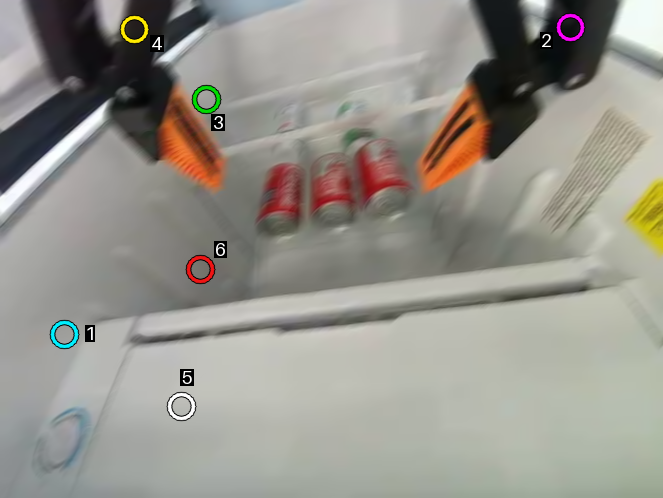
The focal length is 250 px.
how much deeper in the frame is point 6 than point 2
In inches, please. 11.2 in
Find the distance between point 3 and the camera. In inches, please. 17.5 in
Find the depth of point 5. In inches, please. 6.2 in
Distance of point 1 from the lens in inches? 7.5 in
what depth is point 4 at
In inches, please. 3.0 in
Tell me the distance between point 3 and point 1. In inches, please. 16.9 in
